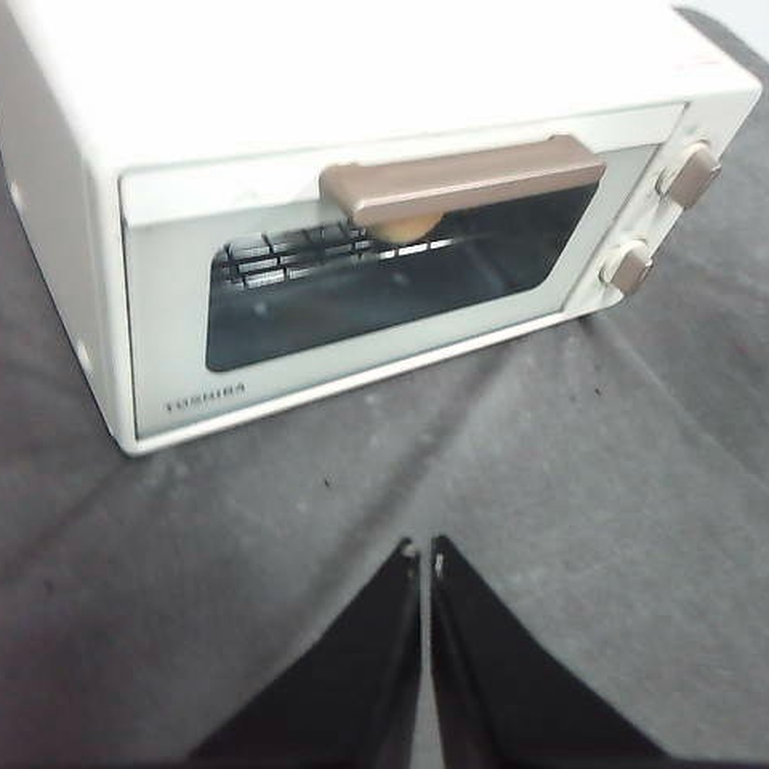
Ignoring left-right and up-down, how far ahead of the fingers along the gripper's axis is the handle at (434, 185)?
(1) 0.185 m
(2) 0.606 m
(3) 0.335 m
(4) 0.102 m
1
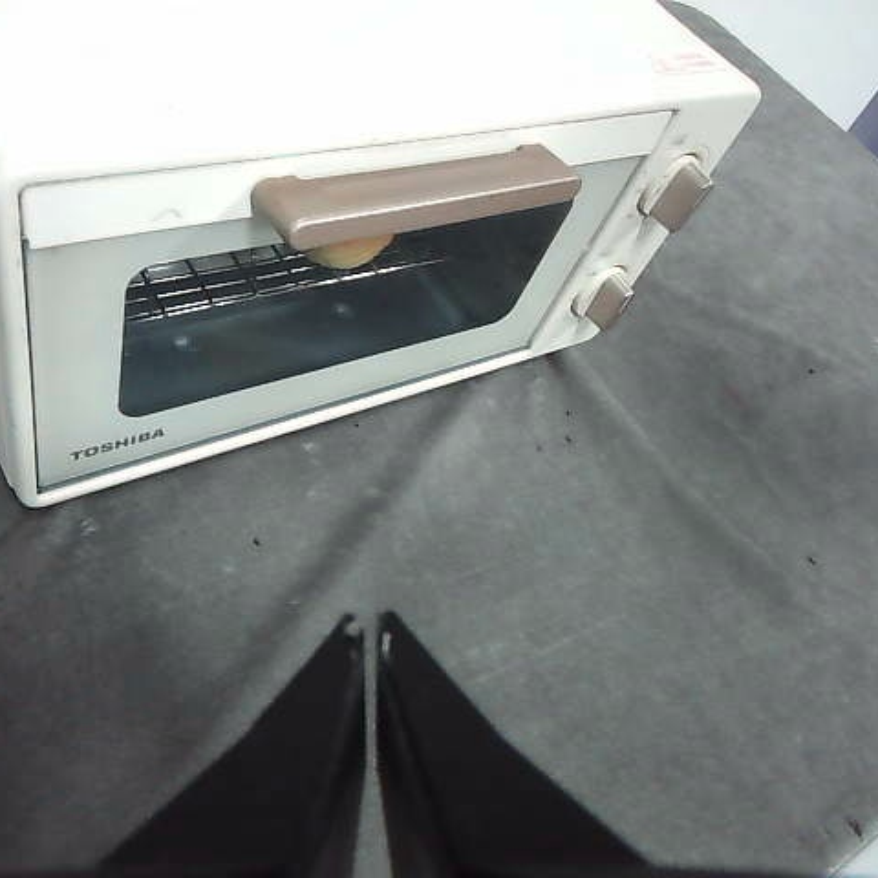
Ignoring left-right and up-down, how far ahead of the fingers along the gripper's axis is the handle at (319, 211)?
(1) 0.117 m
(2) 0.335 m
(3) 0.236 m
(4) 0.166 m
4
